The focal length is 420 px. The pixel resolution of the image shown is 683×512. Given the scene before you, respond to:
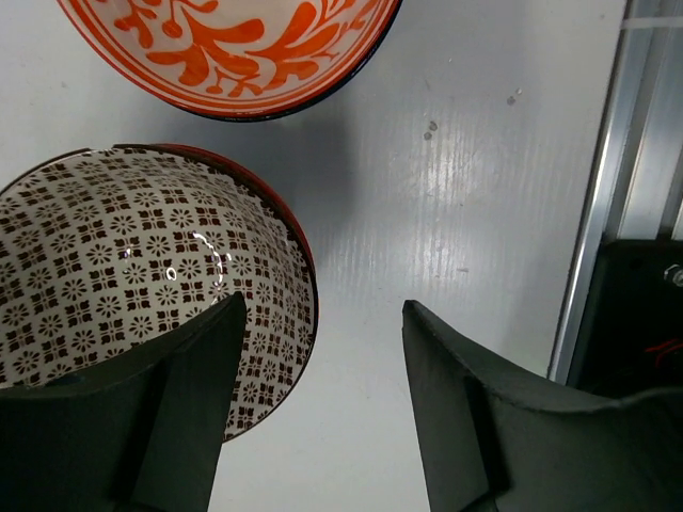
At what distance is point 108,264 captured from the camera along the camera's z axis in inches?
7.25

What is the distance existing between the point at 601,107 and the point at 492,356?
6.77 inches

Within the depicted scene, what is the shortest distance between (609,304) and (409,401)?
12.9 centimetres

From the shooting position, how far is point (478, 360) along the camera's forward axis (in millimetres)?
90

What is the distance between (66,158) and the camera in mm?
130

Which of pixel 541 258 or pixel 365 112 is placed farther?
pixel 541 258

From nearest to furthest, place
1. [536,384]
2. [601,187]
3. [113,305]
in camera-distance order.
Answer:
[536,384]
[113,305]
[601,187]

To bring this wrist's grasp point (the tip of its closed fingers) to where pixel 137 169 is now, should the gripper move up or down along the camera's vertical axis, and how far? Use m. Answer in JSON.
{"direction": "up", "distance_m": 0.050}

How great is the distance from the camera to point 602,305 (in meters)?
0.231

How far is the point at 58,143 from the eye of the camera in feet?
0.693

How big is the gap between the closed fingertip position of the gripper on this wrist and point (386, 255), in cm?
8.9

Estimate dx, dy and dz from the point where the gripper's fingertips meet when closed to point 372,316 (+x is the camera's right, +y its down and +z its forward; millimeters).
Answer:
(25, 16, 94)

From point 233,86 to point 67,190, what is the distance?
7.0cm

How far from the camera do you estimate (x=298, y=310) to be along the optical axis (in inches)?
6.45

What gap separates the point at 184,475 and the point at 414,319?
0.073 m

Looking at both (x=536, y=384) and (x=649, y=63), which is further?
(x=649, y=63)

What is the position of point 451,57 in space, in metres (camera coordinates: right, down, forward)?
(0.053, -0.095, 0.194)

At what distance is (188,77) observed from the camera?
0.487 ft

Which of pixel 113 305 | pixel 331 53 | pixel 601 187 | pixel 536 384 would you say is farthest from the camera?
pixel 601 187

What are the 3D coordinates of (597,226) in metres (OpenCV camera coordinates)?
(0.137, -0.017, 0.221)

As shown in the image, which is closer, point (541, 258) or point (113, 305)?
point (113, 305)

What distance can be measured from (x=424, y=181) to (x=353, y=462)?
0.635ft

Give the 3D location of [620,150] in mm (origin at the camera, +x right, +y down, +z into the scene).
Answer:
(140, -54, 207)

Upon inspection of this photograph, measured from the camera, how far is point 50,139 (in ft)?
0.691

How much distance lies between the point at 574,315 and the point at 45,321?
265 mm

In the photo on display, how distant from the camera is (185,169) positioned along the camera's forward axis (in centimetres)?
14.8

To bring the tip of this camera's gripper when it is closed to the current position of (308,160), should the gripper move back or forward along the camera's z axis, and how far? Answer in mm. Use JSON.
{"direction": "forward", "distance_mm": 63}
